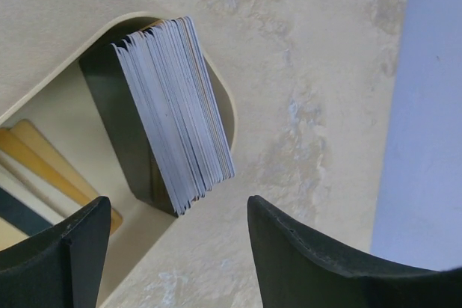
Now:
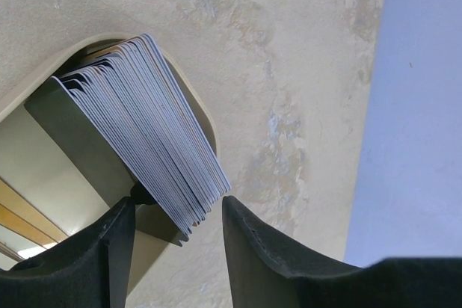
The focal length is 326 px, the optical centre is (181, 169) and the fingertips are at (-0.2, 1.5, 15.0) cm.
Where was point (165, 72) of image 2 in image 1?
[196, 50]
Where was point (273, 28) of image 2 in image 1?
[292, 19]
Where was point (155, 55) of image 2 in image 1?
[191, 34]
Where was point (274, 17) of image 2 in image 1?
[293, 9]
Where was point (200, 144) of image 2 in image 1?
[212, 119]
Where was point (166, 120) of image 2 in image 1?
[187, 92]
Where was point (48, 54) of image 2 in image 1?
[88, 36]
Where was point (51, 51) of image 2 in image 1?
[90, 34]
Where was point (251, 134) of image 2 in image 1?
[271, 118]
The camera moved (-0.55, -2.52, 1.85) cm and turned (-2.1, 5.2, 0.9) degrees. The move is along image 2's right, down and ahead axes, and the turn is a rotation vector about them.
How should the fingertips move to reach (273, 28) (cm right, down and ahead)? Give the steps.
Match in image 1: (292, 19)
Lens distortion: small
Without the rotation = (292, 19) rotated by (2.1, -5.2, -0.9) degrees = (259, 7)
Parallax in y = 7 - 28 = -21 px
Pixels from centre = 7 - 169 = -162 px
Depth = (focal length × move down - pixels from centre × move ahead) / parallax = (326 × (-2.52) - (-162) × 1.85) / (-21) = (-821.52 - (-299.7)) / (-21) = -521.82 / (-21) = 24.8 cm
Right of the camera = (x - centre x) × depth / focal length = (273 - 181) × 24.8 / 326 = 7.0 cm
Down from the camera = (y - centre y) × depth / focal length = (28 - 169) × 24.8 / 326 = -10.7 cm
Offset = (right, down, depth) - fingertips = (7.0, -10.7, 24.8) - (-0.2, 1.5, 15.0) = (7.2, -12.2, 9.8) cm
Is that point where the fingertips would close? no
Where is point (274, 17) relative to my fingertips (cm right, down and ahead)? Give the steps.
Match in image 1: (293, 9)
Lens distortion: small
Without the rotation = (293, 9) rotated by (2.1, -5.2, -0.9) degrees = (260, -3)
Parallax in y = -3 - 17 = -20 px
Pixels from centre = -3 - 169 = -172 px
Depth = (focal length × move down - pixels from centre × move ahead) / parallax = (326 × (-2.52) - (-172) × 1.85) / (-20) = (-821.52 - (-318.2)) / (-20) = -503.32 / (-20) = 25.2 cm
Right of the camera = (x - centre x) × depth / focal length = (274 - 181) × 25.2 / 326 = 7.2 cm
Down from the camera = (y - centre y) × depth / focal length = (17 - 169) × 25.2 / 326 = -11.7 cm
Offset = (right, down, depth) - fingertips = (7.2, -11.7, 25.2) - (-0.2, 1.5, 15.0) = (7.4, -13.2, 10.2) cm
Is that point where the fingertips would close? no
